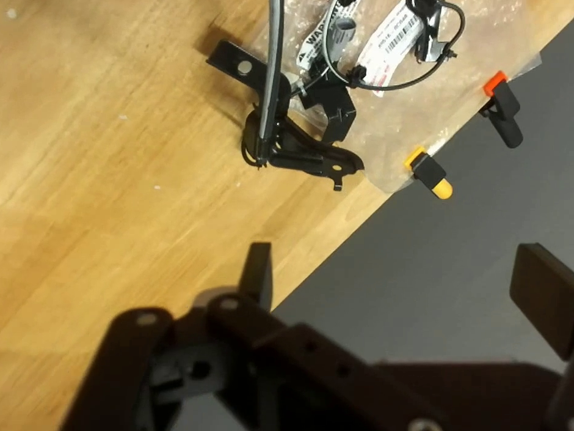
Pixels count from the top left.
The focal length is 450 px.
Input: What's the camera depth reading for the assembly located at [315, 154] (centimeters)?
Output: Depth: 37.3 cm.
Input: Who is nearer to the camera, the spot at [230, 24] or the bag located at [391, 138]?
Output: The spot at [230, 24] is nearer the lens.
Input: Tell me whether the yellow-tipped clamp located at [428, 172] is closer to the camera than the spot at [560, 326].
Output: nope
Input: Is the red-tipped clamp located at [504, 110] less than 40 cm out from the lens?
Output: nope
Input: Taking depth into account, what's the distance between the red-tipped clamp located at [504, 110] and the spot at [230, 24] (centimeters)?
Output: The distance is about 34.4 cm.
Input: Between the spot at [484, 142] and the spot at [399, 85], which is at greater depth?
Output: The spot at [484, 142], it's more distant.
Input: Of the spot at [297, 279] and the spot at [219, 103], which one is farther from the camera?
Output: The spot at [297, 279] is farther.
